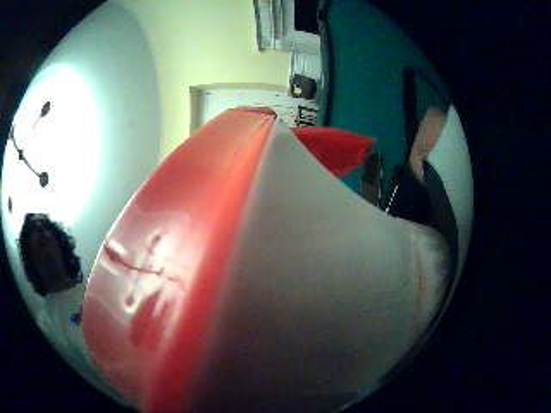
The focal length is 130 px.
closest to cam between the spot at pixel 326,92 and the spot at pixel 195,114?
=> spot at pixel 326,92
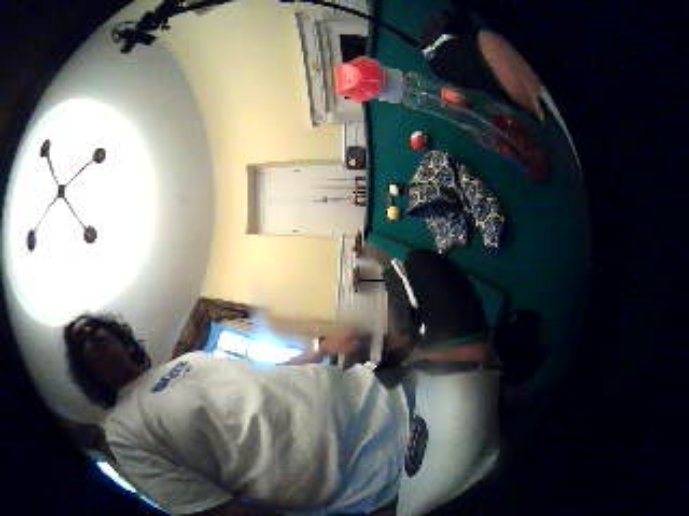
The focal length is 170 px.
closest to cam between the spot at pixel 207,263 and the spot at pixel 431,145?
=> spot at pixel 431,145
